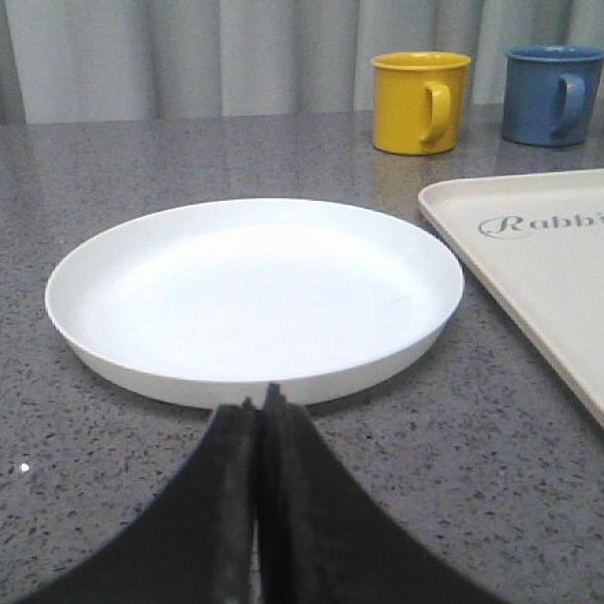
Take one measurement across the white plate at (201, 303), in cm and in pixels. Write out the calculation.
Physical span ≈ 17.2 cm
Edges: (47, 310), (461, 293)
Span in pixels = √((461 − 47)² + (310 − 293)²) = 414 px
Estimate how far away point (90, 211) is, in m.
0.454
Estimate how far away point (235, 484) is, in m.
0.090
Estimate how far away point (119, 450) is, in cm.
23.0
